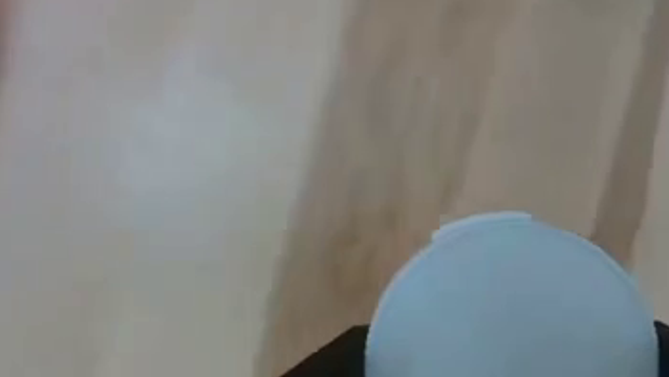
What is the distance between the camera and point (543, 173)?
Maybe 7.5 inches.

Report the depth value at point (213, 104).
About 7.8 inches.

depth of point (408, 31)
About 7.6 inches from the camera.

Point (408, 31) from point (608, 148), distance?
approx 2.9 inches

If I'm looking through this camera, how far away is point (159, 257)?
Looks like 7.8 inches.

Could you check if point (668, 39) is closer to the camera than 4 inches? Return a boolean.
False

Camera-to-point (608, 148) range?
It's roughly 7.5 inches from the lens.

